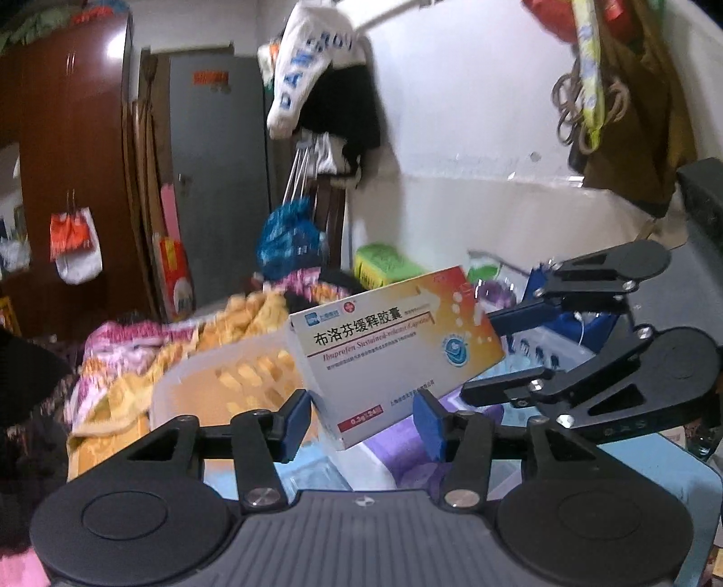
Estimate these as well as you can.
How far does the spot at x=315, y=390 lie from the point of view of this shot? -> 5.8 in or so.
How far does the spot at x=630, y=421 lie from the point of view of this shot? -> 3.9 in or so.
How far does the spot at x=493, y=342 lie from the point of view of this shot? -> 8.1 in or so.
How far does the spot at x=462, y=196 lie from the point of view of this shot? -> 39.4 in or so.
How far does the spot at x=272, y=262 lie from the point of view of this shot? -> 56.4 in or so.
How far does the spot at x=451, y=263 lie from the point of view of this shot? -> 44.2 in or so.
